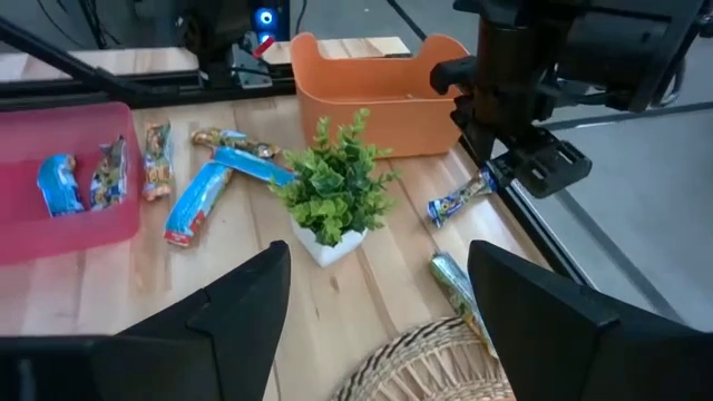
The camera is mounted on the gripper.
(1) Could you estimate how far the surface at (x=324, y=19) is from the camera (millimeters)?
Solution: 2745 mm or so.
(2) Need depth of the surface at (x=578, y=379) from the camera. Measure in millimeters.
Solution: Maybe 64 mm.
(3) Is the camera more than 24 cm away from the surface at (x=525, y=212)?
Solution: Yes.
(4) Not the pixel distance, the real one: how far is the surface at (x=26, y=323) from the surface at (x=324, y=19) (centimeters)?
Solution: Looks like 281 cm.
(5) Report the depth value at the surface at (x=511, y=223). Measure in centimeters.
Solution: Close to 51 cm.
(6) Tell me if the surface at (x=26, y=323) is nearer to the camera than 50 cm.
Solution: Yes.
